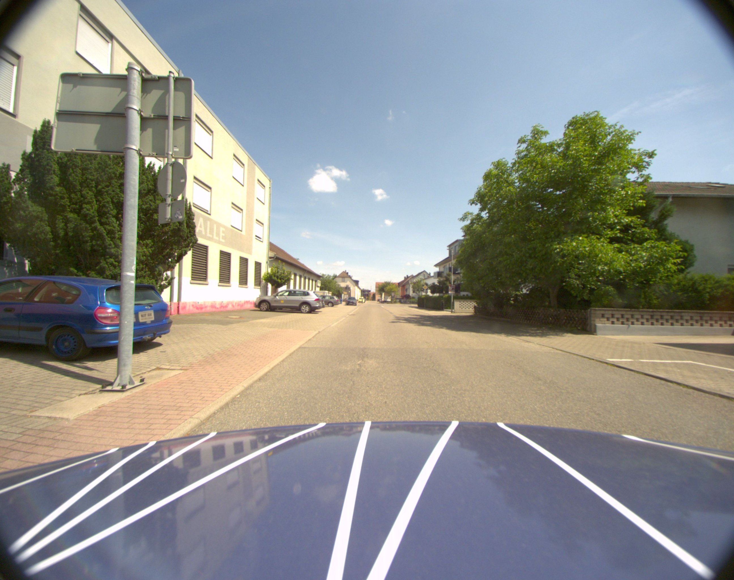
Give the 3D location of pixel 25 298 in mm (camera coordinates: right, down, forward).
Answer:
(-5951, 92, 4472)

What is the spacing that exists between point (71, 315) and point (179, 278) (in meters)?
8.82

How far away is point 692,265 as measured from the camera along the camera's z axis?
11406 mm

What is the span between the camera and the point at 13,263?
6.69 m

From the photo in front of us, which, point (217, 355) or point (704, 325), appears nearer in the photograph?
point (217, 355)

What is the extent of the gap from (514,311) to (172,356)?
1606cm

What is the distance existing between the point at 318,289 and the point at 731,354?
43.1 m

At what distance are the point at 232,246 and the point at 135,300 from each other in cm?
1279

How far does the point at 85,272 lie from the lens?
20.9ft

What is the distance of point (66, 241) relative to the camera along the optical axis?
5.95 m

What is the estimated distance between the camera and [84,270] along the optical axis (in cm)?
636

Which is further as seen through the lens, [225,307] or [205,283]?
[225,307]

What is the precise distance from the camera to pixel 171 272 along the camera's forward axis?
8331 mm

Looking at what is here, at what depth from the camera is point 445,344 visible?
7925mm

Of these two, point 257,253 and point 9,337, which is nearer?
point 9,337

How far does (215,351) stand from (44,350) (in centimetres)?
263

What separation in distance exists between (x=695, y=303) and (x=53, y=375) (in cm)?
1863

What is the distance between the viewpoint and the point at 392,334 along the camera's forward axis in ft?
31.2

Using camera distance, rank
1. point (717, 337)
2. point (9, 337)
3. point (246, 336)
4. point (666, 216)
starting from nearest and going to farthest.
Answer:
1. point (9, 337)
2. point (246, 336)
3. point (717, 337)
4. point (666, 216)

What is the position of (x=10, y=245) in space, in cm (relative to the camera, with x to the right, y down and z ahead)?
(-816, -108, 587)

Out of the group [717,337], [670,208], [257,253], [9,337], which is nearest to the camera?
[9,337]

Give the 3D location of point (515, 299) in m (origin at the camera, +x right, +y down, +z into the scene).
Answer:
(9.44, 0.41, 16.53)

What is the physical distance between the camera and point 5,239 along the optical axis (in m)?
5.83
